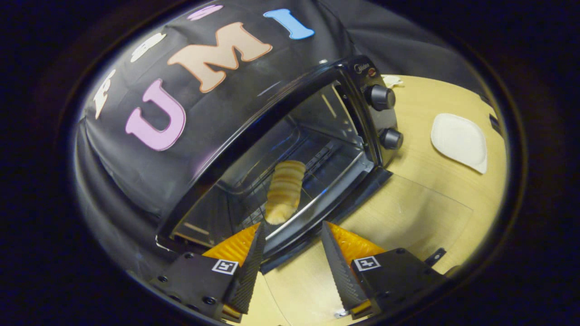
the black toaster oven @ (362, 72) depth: 9.8 centimetres.
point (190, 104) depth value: 40.2 centimetres.
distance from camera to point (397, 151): 20.3 centimetres.
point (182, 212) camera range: 9.4 centimetres.
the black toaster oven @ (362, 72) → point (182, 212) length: 21.4 centimetres.
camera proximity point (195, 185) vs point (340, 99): Point (195, 185).
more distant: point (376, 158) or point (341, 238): Point (376, 158).
